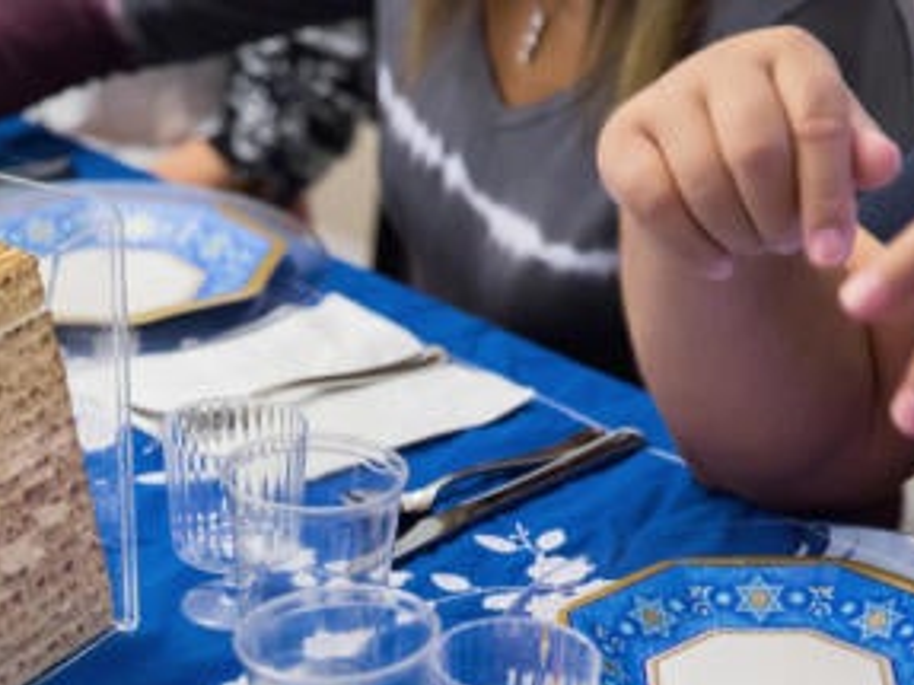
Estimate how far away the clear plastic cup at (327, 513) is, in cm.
120.8
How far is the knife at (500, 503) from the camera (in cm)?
139.7
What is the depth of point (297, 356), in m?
1.529
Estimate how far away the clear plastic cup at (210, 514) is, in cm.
131.1
